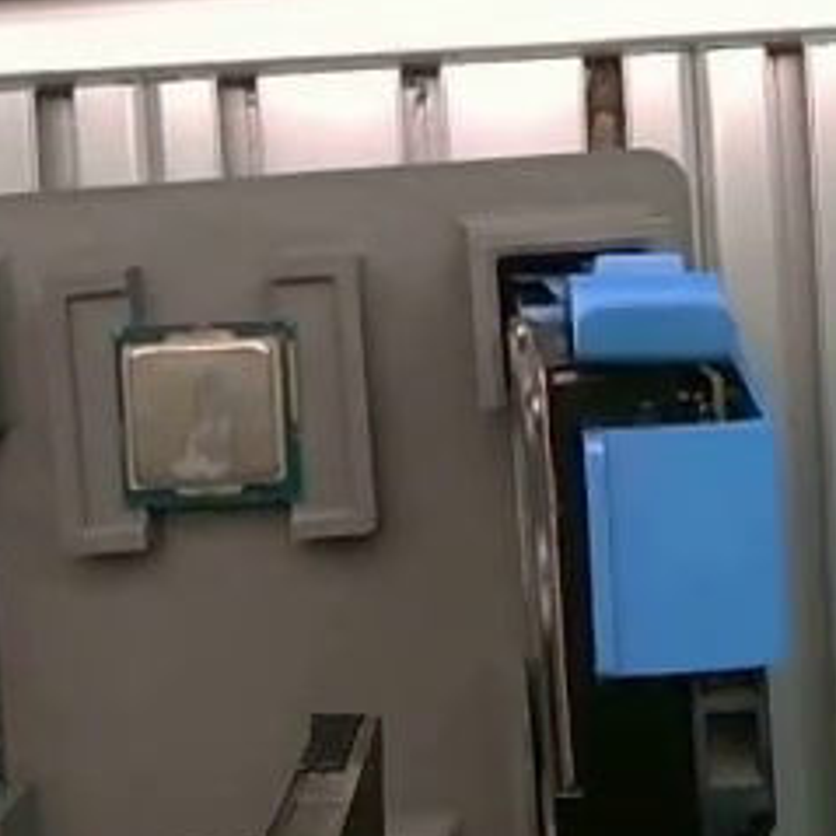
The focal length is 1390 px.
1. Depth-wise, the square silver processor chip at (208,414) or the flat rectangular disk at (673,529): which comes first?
flat rectangular disk
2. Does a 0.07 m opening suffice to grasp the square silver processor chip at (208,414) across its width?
yes
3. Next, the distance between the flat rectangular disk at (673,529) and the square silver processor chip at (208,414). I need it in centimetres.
16.0
